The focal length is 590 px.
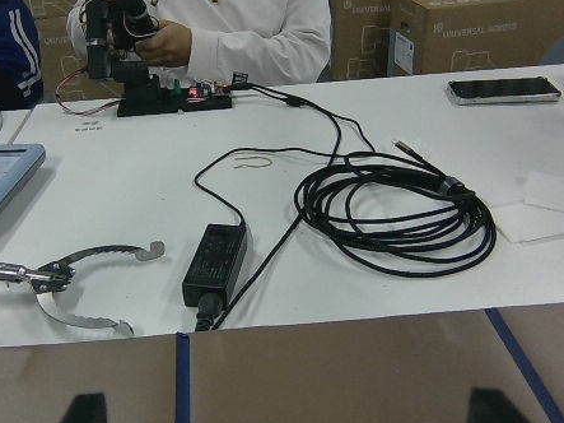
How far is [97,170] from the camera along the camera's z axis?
835 millimetres

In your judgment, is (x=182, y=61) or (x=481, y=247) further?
(x=182, y=61)

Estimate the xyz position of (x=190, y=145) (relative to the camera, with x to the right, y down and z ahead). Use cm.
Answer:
(-13.9, -10.0, 88.9)

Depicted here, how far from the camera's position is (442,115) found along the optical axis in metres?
0.95

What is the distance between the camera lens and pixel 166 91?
1.02 m

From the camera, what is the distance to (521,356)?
43.4 centimetres

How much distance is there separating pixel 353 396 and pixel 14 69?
3.883 ft

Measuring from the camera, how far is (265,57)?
121.9 centimetres

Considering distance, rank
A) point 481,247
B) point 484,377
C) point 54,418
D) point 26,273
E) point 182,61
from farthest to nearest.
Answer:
point 182,61, point 481,247, point 26,273, point 484,377, point 54,418

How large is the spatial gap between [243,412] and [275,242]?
299mm

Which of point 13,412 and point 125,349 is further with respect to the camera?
point 125,349

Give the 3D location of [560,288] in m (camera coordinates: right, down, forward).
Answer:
(0.275, 0.076, 0.608)

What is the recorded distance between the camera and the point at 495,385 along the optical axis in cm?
41.3

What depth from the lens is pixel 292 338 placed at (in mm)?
450

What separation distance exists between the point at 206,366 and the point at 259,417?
57mm

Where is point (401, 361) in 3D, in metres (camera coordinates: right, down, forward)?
(0.085, 0.106, 0.432)

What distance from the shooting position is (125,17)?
1011 millimetres

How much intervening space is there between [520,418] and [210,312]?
44.8 centimetres

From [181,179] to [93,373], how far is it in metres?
0.42

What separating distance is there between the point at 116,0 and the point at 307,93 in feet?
1.19

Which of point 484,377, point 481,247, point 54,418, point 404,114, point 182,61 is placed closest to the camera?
point 54,418

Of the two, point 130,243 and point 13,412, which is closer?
point 13,412

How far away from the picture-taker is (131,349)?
1.453 ft
